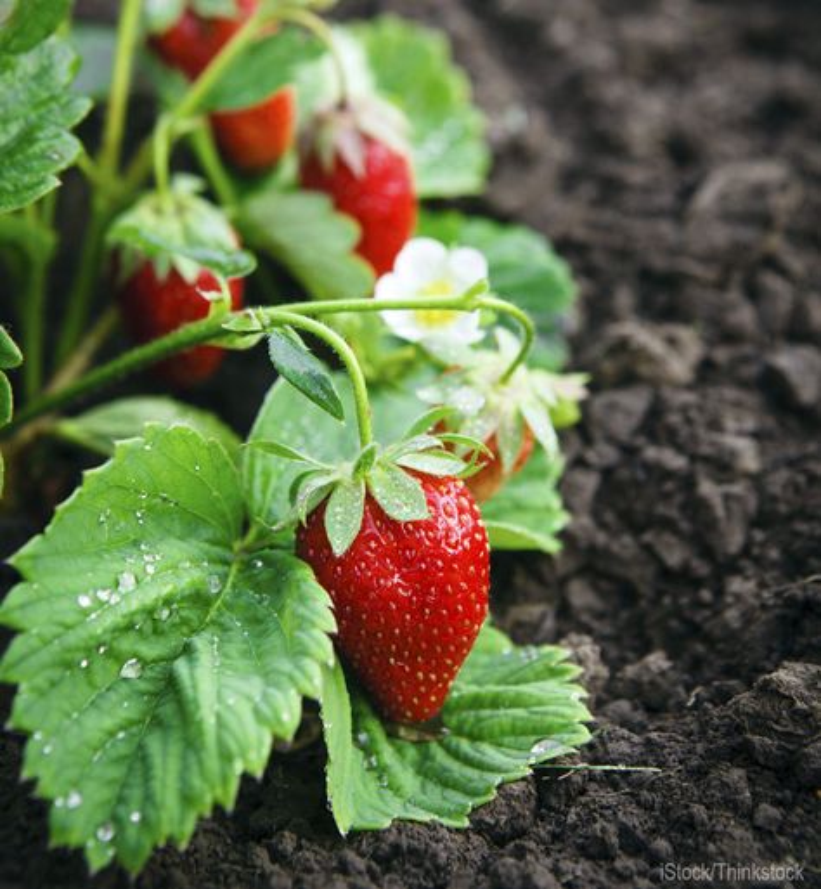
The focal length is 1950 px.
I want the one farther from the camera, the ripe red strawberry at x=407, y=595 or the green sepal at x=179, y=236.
green sepal
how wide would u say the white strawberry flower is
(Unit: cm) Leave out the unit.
2.1
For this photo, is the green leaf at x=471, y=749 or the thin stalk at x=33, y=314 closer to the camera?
green leaf
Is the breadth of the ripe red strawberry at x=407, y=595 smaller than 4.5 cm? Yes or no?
Yes
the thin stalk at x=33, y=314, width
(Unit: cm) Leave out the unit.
0.5
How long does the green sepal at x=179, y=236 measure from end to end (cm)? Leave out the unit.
2.8
